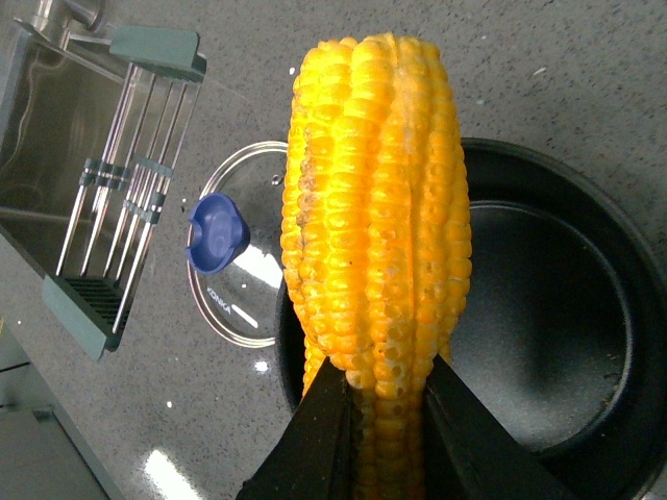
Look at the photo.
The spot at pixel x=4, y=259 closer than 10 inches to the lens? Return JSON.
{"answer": false}
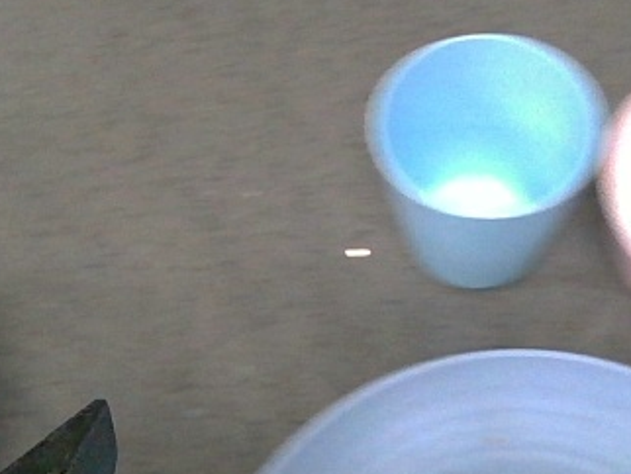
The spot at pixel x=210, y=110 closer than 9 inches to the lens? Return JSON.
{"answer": false}
